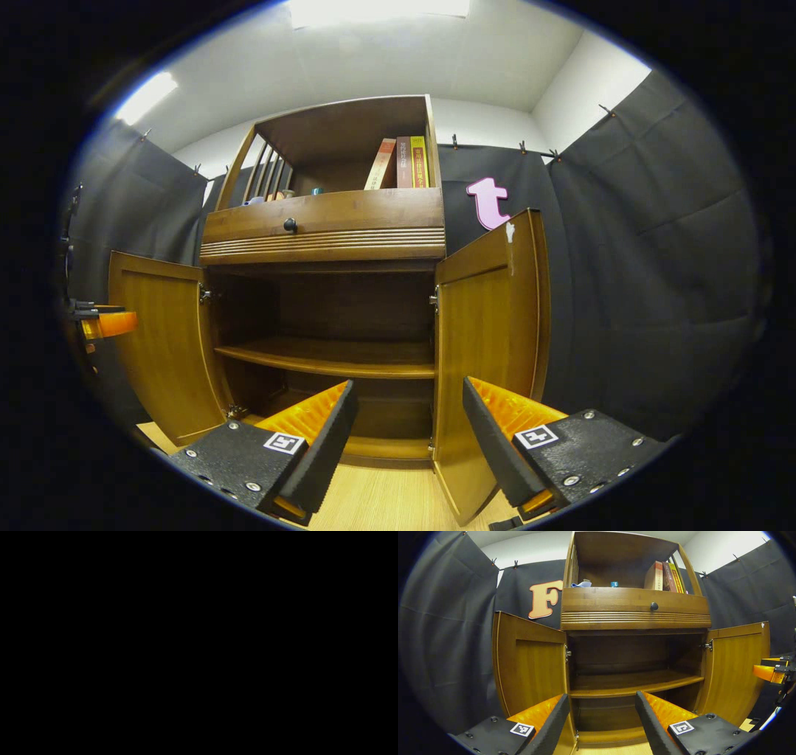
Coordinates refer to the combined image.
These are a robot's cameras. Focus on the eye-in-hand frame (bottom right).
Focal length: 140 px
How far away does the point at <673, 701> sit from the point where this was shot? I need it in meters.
0.669 meters.
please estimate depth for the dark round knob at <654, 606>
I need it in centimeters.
38.6 centimeters.
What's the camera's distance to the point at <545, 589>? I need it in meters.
0.931 meters.
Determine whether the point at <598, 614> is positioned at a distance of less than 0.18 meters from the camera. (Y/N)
N.
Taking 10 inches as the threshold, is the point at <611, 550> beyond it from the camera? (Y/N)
Y.
